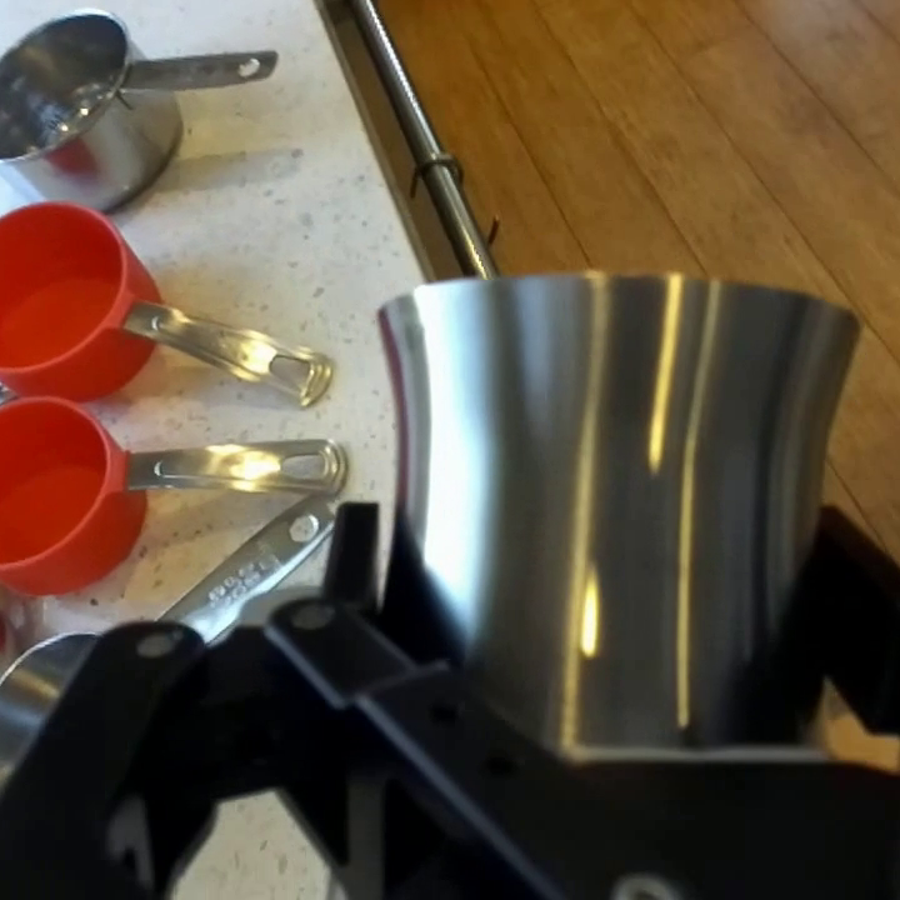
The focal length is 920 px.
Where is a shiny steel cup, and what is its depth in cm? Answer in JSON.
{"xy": [619, 401], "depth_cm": 11.7}
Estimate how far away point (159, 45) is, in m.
0.443
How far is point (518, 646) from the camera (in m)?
0.120
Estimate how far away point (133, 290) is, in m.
0.327
